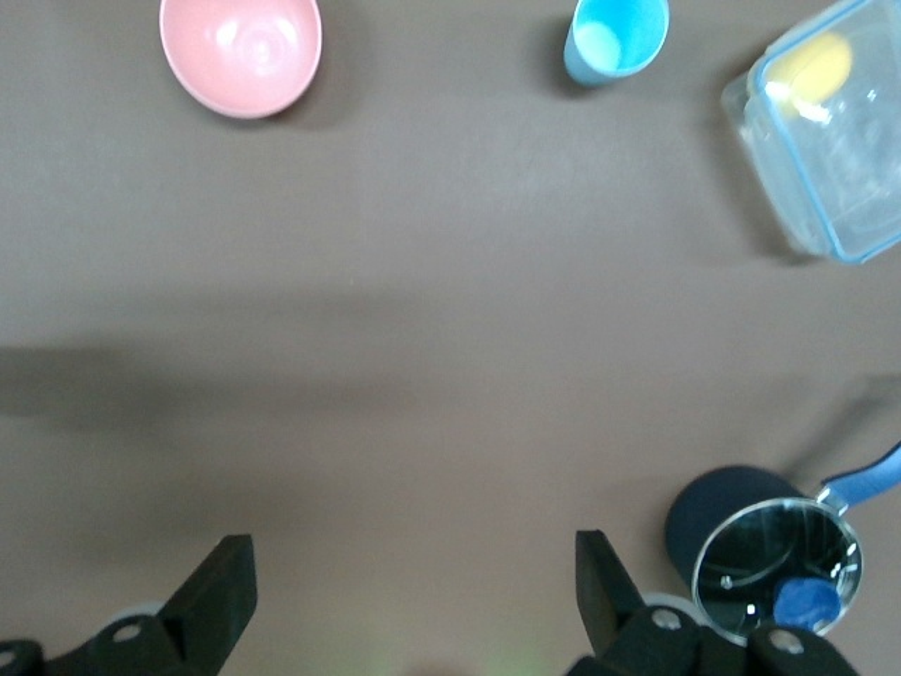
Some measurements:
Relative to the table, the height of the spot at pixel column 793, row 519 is 8 cm.
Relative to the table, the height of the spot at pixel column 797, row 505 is 8 cm.
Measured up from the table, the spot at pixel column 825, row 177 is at 5 cm.
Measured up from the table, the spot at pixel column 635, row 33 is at 3 cm.
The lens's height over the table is 55 cm.
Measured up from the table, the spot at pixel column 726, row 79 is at 0 cm.
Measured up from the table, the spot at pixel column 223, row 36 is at 2 cm.
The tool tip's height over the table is 41 cm.
